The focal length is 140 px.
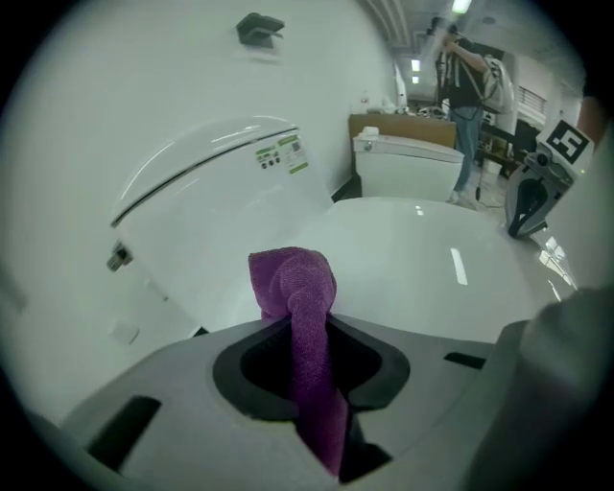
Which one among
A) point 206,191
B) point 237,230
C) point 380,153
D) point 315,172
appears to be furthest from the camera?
point 380,153

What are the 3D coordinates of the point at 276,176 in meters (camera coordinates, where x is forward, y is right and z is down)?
(0.253, -0.055, -0.128)

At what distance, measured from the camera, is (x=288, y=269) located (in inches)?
4.37

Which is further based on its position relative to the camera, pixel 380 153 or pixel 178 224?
pixel 380 153

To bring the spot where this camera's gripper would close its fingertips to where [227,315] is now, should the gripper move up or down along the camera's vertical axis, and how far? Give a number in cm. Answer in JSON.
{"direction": "down", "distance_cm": 5.0}

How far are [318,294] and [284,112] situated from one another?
0.743 m

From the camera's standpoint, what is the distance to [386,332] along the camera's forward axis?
2.81 inches

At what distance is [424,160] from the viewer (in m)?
0.577

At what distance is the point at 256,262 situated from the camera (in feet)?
0.394

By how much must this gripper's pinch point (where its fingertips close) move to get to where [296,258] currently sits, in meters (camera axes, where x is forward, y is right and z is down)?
(0.005, -0.015, -0.043)

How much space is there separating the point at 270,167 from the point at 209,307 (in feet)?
0.821

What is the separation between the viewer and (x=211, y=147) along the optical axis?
16.0cm

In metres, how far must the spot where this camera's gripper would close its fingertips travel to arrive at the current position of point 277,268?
0.047

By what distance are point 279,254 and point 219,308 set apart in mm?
154

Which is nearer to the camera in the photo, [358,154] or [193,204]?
[193,204]

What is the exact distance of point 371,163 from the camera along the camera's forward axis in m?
0.741

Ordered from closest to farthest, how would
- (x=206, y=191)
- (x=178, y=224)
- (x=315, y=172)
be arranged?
(x=178, y=224), (x=206, y=191), (x=315, y=172)

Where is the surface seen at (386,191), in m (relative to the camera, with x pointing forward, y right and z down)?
(0.821, 0.506, -0.344)

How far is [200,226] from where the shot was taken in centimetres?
16.7

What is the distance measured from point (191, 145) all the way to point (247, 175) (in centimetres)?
9.3

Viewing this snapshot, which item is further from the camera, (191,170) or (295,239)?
(295,239)

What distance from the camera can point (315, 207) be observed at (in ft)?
1.093

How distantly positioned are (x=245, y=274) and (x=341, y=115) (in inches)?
47.12

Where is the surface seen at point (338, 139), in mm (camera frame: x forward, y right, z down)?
(890, 228, -758)

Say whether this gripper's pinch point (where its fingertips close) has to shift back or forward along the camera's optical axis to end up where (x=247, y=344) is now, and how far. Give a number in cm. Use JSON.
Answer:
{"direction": "back", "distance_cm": 4.8}

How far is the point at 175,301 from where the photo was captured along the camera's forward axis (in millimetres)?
145
